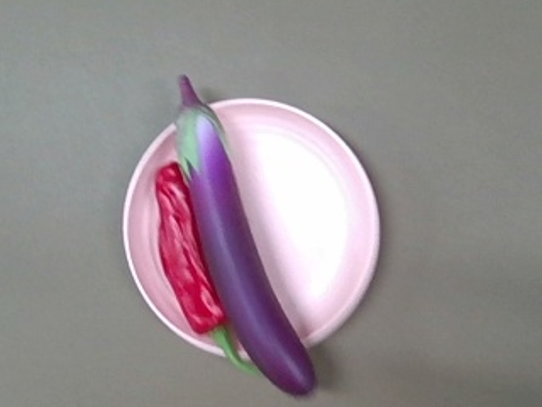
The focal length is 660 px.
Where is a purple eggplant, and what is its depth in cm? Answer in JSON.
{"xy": [263, 328], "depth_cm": 47.7}
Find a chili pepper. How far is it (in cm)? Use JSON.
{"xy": [176, 241], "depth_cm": 50.5}
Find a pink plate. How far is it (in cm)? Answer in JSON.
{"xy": [305, 187], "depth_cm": 51.3}
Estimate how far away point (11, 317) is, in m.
0.563
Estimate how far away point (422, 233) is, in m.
0.512
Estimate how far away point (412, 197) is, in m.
0.510
